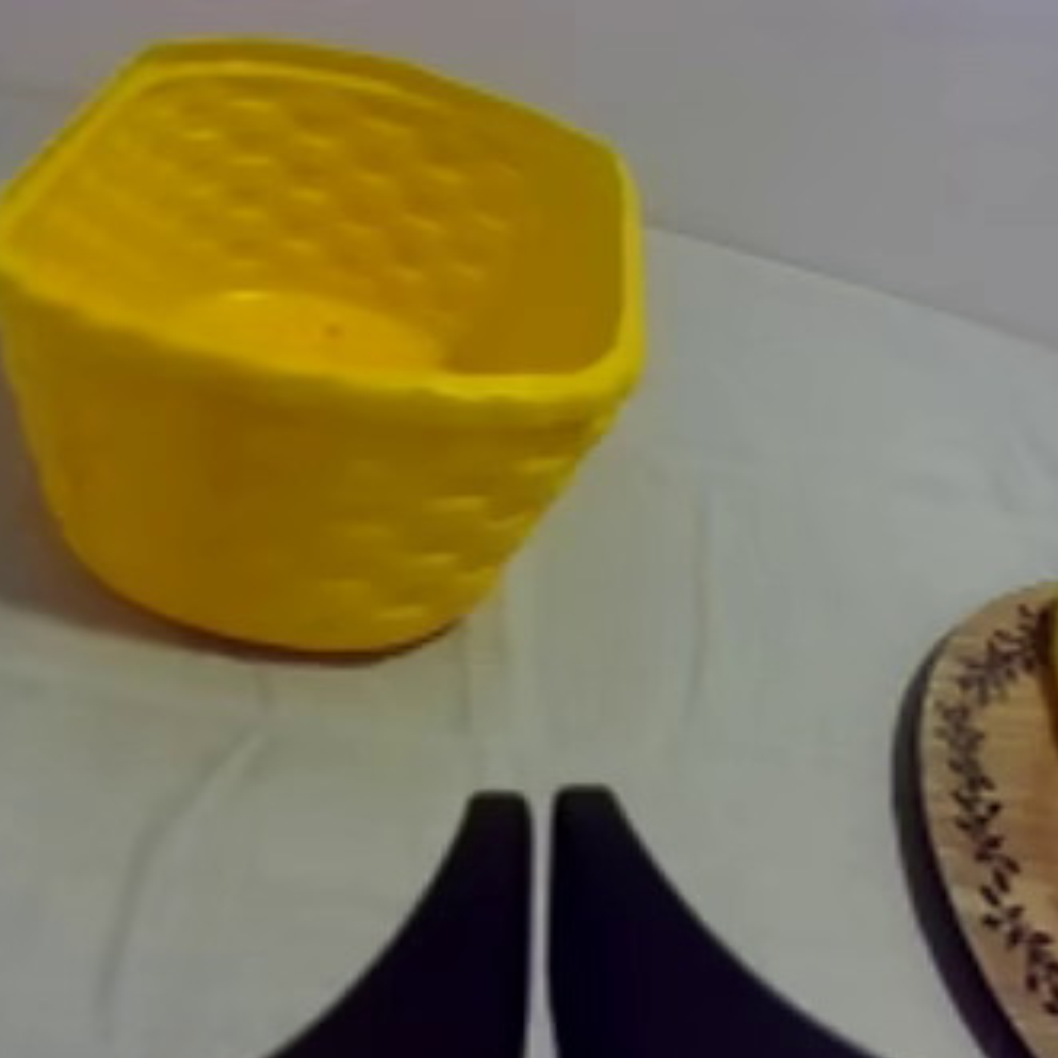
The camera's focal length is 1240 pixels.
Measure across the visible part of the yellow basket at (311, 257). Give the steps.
Real size ≈ 17.9 cm
Edges: (4, 345), (640, 345)
Size in the image = 640 - 4 = 636 px
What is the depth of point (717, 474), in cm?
52.8
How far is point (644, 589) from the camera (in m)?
0.459
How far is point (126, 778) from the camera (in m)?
0.338
